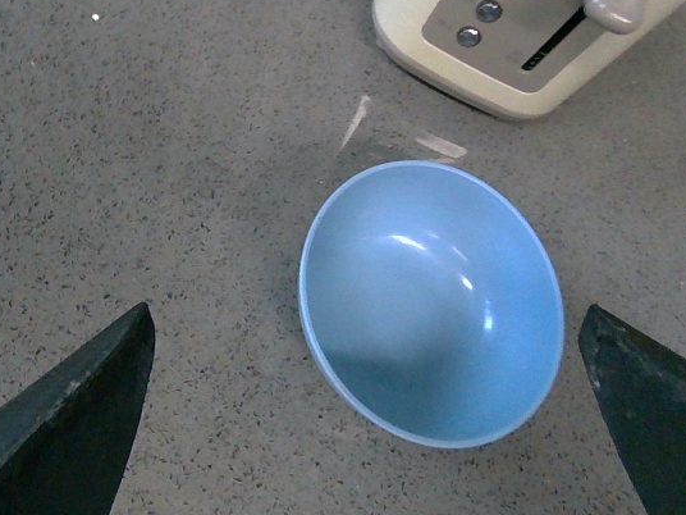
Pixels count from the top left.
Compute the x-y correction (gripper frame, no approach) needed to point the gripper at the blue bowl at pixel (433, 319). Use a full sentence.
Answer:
In the tool frame, pointing the fingers straight at the blue bowl at pixel (433, 319) calls for a shift of 5.9 cm to the right and 12.7 cm down.
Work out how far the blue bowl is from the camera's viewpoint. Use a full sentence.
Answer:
The depth of the blue bowl is 29.0 cm.
